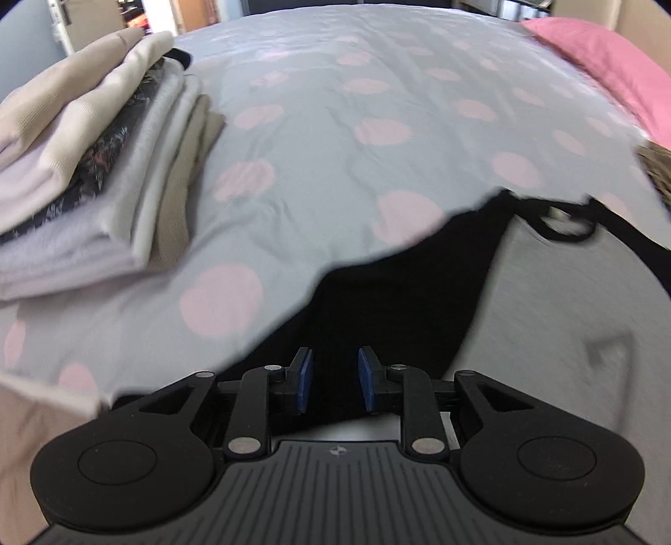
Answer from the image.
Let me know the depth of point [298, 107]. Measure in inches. about 15.7 in
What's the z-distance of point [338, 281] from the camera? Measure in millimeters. about 238 mm
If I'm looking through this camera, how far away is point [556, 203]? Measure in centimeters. about 28.1 cm
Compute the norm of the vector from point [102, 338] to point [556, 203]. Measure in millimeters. about 485 mm
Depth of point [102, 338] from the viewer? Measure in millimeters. about 227 mm
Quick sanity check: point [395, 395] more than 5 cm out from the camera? yep
